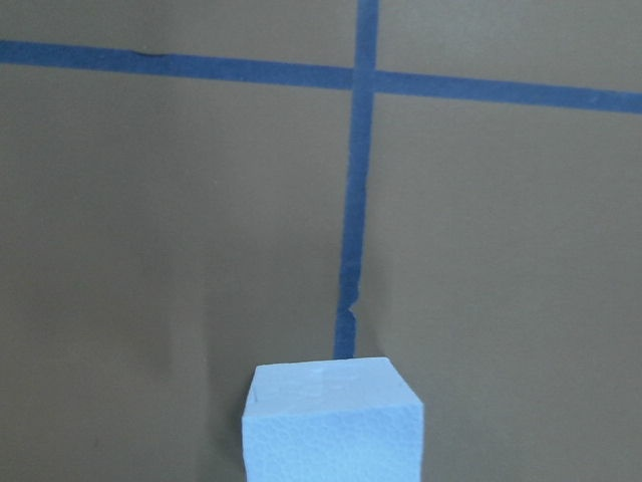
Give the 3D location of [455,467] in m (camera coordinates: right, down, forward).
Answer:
(0.065, 0.109, 0.225)

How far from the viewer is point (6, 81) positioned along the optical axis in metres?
0.206

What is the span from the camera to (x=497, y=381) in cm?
22.5

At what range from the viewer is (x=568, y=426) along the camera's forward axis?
0.229 meters

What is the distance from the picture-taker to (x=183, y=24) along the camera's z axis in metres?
0.209

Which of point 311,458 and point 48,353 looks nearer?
point 311,458

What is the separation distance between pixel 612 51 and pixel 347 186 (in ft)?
0.469

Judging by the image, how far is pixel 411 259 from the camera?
221 mm

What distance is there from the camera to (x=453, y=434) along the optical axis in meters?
0.225

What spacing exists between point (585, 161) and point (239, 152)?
165 mm

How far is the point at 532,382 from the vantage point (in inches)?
8.91

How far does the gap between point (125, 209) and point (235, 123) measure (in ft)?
0.207

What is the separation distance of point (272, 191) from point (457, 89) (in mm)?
99

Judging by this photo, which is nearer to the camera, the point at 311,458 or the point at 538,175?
the point at 311,458

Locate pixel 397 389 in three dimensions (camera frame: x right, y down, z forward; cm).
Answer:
(2.9, 5.5, 17.5)

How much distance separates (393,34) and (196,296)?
0.152 metres

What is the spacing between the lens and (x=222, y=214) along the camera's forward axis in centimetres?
21.4

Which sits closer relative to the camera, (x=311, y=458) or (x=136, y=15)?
(x=311, y=458)

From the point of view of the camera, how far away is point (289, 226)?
0.216 meters

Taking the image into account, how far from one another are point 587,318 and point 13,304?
27.0 centimetres

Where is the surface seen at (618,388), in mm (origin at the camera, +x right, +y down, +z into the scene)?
(147, 72, 229)
